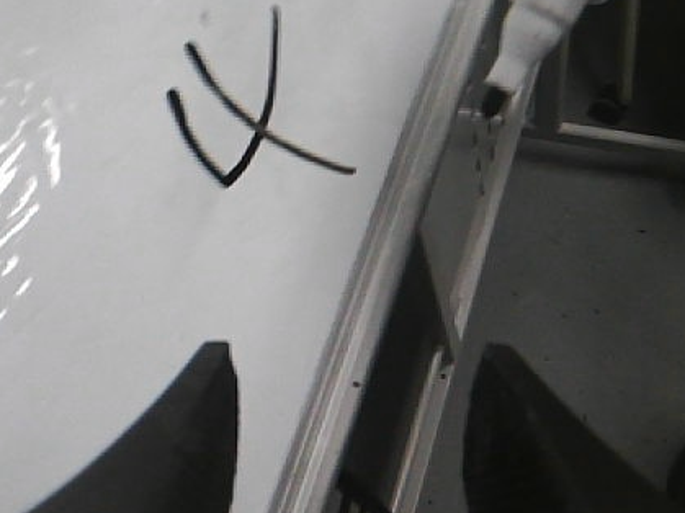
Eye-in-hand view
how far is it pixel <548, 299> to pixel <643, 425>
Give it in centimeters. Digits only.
20.3
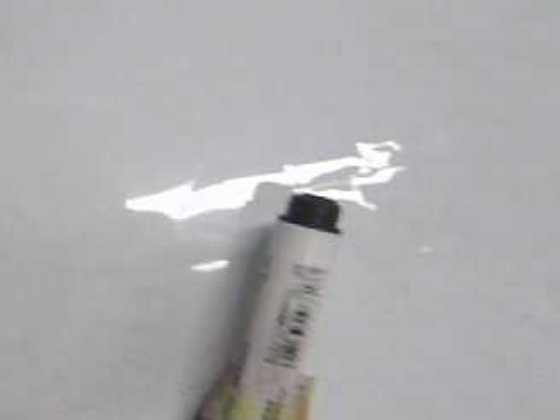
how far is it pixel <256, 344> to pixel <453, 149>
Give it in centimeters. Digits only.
7.5
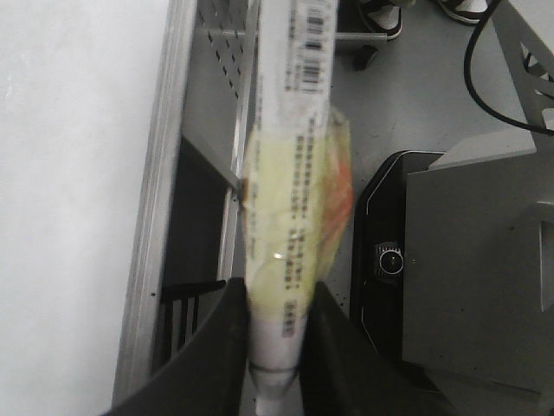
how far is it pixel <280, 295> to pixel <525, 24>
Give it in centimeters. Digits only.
38.3
